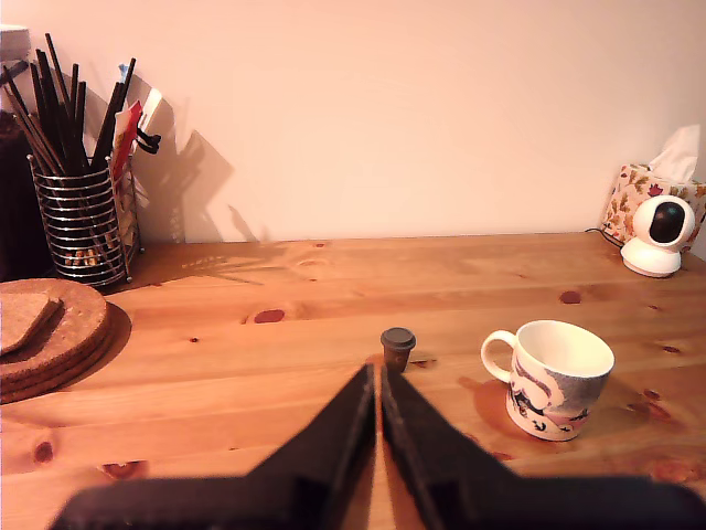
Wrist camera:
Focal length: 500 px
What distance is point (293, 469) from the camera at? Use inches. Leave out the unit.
3.1
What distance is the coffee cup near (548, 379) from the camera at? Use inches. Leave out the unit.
16.6
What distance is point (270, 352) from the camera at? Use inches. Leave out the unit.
21.3
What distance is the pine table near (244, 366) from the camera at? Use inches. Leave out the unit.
20.4
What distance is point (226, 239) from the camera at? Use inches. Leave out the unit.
30.4
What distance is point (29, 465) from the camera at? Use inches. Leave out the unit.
15.6
